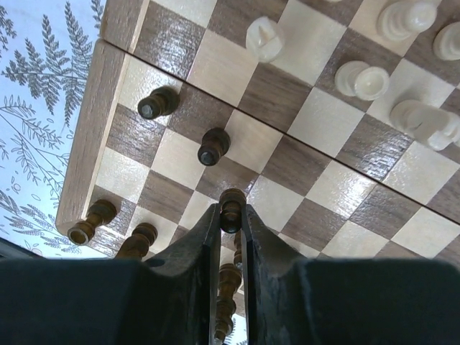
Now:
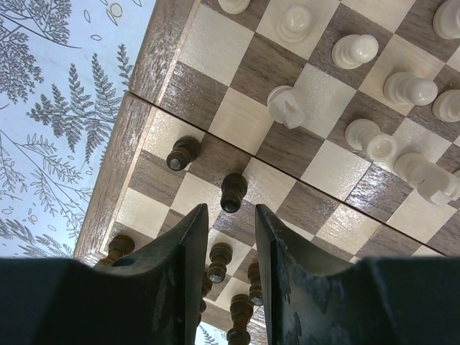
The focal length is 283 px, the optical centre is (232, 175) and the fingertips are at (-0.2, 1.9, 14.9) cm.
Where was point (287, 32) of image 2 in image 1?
out of view
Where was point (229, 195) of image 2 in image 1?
[207, 147]
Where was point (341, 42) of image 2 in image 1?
out of view
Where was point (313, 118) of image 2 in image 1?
[299, 61]
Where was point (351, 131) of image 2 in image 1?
[340, 74]
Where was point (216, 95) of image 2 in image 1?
[193, 39]
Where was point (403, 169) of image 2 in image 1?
[399, 116]
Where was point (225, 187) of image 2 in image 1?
[204, 141]
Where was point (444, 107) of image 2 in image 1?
[446, 41]
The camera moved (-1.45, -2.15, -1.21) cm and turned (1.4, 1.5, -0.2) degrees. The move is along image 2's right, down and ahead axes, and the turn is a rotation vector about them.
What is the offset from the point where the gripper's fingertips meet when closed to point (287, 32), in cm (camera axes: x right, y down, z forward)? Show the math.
Match in image 1: out of view, so can't triangulate
Estimated depth ≈ 12.9 cm
Right of the camera = (x - centre x) · depth / focal length = (287 - 232) · 12.9 / 283 = 2.5 cm
Down from the camera = (y - centre y) · depth / focal length = (32 - 175) · 12.9 / 283 = -6.5 cm
Offset = (right, down, depth) - fingertips = (2.5, -6.5, 12.9) - (-0.2, 1.9, 14.9) = (2.7, -8.4, -2.0) cm
Between the fingers? no
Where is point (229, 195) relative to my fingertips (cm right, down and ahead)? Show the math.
Match in image 1: (207, 147)
Lens distortion: small
With the camera's turn undone = (207, 147) rotated by (-1.4, -1.5, 0.2) degrees = (200, 154)
Disparity in y = 154 - 195 = -41 px
Pixels from centre = 154 - 175 = -21 px
Depth = (focal length · move down - pixels from centre · move ahead) / disparity = (283 · (-2.15) - (-21) · (-1.21)) / (-41) = (-608.45 - 25.41) / (-41) = -633.86 / (-41) = 15.5 cm
Right of the camera = (x - centre x) · depth / focal length = (229 - 232) · 15.5 / 283 = -0.2 cm
Down from the camera = (y - centre y) · depth / focal length = (195 - 175) · 15.5 / 283 = 1.1 cm
Offset = (right, down, depth) - fingertips = (-0.2, 1.1, 15.5) - (-0.2, 1.9, 14.9) = (0.0, -0.8, 0.6) cm
Between the fingers? maybe
